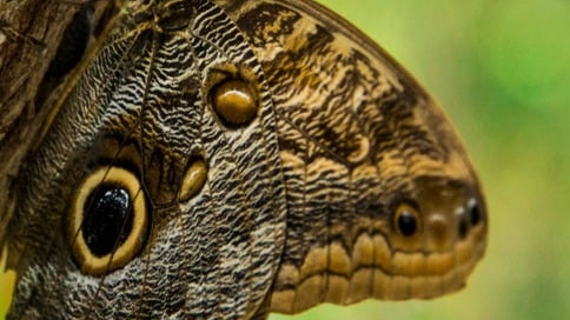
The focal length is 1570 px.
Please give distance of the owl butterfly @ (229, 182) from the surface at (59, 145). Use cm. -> 2.6 cm or so.
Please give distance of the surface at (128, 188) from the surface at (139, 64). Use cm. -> 1.9 cm or so.
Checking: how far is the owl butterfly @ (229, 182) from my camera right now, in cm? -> It's 23.6 cm away.
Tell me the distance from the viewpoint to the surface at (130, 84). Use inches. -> Maybe 9.5 in.
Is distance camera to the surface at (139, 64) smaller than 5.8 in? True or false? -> false
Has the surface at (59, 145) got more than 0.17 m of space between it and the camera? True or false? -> true
